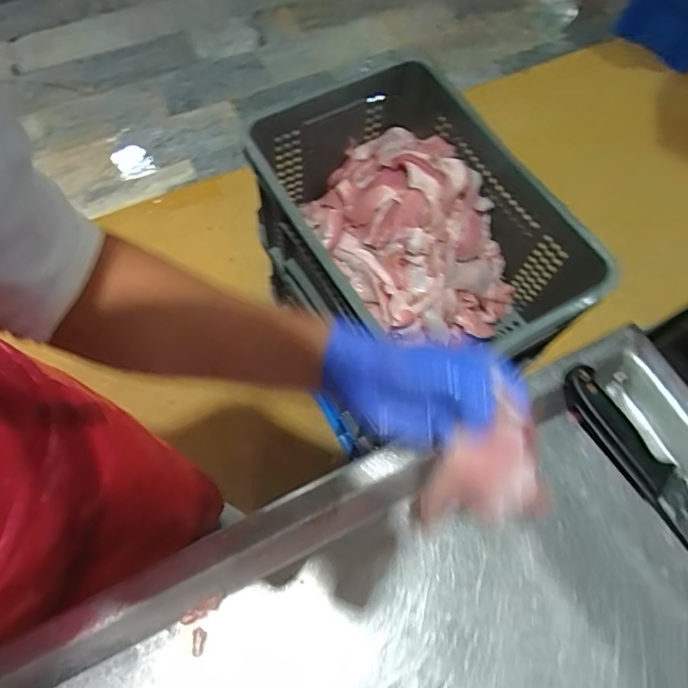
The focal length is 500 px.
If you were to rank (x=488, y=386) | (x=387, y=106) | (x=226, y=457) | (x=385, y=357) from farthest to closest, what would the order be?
(x=226, y=457) → (x=387, y=106) → (x=385, y=357) → (x=488, y=386)

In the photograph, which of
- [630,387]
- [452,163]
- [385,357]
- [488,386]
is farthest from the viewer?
[452,163]

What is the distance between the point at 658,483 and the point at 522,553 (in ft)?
0.458

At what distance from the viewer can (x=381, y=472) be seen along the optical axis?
46.6 centimetres

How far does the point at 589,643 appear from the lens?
0.440m

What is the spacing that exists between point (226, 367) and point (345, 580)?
0.230m

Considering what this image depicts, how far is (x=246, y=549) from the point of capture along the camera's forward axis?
430 mm

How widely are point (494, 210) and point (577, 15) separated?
178.0 centimetres

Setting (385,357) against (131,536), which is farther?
(131,536)

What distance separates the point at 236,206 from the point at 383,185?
34.38 inches

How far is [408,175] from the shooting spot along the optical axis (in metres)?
0.841

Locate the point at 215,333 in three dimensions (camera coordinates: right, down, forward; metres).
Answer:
(-0.088, -0.008, 0.344)

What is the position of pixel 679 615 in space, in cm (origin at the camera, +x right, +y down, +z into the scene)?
(29.8, 24.1, 44.6)

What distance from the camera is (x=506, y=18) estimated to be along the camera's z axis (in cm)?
211.5

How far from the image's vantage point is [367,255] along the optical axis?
85.6 centimetres

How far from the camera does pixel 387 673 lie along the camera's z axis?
1.401 feet

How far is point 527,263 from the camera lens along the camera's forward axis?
84.9 cm

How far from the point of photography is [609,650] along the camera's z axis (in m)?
0.438

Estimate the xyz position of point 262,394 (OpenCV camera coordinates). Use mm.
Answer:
(-211, 131, 1298)

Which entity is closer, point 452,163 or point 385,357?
point 385,357

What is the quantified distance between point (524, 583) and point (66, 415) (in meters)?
0.454

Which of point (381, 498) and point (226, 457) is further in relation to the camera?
point (226, 457)

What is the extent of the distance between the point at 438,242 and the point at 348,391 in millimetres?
549
